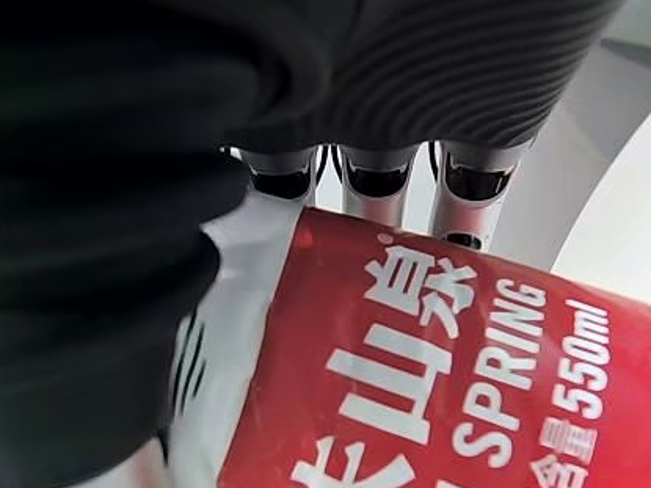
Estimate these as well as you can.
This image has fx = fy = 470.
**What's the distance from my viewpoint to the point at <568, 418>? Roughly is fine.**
73 millimetres

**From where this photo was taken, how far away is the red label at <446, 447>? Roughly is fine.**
72 millimetres

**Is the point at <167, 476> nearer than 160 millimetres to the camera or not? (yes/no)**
Yes

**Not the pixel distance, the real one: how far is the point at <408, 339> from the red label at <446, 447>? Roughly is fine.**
19 millimetres

